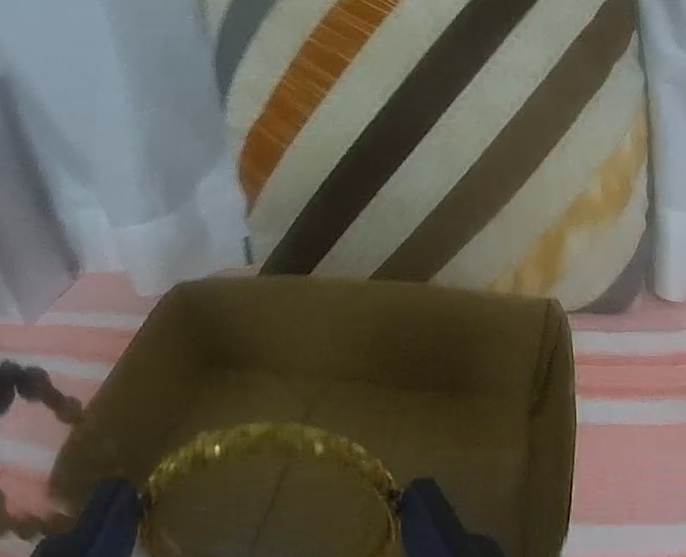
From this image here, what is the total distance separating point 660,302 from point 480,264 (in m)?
0.195

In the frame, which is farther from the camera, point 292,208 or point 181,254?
point 181,254

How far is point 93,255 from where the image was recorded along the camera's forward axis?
2.037 ft

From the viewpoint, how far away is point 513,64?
0.372 metres

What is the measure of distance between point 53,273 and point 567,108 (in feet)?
1.926

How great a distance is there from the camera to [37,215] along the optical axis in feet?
1.849

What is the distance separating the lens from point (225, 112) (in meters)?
0.464

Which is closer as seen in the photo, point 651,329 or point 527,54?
point 527,54

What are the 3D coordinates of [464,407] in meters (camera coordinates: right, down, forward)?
(0.090, 0.092, 0.374)

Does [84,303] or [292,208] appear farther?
[84,303]

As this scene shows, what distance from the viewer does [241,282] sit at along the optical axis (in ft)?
1.239

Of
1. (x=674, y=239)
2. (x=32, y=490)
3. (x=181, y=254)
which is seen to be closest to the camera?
(x=32, y=490)

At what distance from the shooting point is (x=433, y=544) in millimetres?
91

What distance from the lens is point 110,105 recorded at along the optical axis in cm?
45.8

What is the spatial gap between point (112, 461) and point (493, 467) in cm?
25.4

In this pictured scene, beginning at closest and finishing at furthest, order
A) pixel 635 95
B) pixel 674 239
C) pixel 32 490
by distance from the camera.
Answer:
pixel 32 490, pixel 635 95, pixel 674 239

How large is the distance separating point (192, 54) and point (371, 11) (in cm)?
18.4

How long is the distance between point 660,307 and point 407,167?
0.902ft

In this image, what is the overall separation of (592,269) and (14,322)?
0.631 meters

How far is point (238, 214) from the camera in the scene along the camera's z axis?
0.547 metres

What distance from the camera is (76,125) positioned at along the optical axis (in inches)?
20.16

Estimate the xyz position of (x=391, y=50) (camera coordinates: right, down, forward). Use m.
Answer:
(0.041, -0.176, 0.384)

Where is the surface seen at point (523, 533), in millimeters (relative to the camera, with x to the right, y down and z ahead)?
(114, 149, 282)
